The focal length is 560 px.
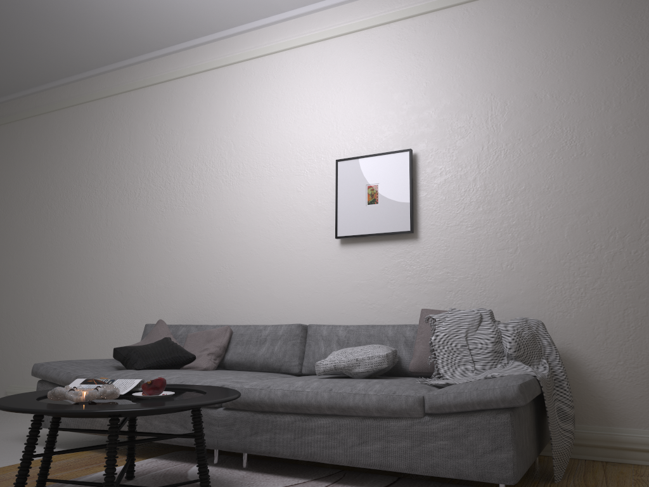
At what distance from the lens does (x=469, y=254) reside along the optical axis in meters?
3.57

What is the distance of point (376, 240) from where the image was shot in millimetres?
3883

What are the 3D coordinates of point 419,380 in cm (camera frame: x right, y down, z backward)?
(36, 66, -273)

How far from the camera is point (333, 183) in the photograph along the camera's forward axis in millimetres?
4104

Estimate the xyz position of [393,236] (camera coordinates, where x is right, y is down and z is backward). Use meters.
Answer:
(0.32, -0.05, -3.83)

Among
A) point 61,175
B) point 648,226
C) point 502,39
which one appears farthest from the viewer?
point 61,175

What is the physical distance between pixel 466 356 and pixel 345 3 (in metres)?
2.82

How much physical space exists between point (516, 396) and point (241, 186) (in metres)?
2.92

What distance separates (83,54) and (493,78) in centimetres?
374

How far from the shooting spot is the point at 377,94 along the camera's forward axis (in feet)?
13.2

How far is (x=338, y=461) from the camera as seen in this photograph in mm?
2545

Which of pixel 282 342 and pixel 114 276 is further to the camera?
pixel 114 276

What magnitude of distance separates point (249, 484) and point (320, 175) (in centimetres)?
228

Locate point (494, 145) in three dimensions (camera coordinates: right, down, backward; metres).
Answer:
(0.95, -0.63, -3.60)

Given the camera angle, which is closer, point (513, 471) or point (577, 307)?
point (513, 471)

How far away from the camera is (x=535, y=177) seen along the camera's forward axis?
345 centimetres

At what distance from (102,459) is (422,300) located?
2.10 meters

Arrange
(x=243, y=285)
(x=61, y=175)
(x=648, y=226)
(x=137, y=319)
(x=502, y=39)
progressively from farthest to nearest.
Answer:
(x=61, y=175) > (x=137, y=319) > (x=243, y=285) > (x=502, y=39) > (x=648, y=226)

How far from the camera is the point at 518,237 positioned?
345 cm

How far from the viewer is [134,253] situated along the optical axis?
4.93 metres

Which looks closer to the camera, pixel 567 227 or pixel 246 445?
pixel 246 445

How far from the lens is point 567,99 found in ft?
11.3

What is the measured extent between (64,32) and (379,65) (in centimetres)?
277
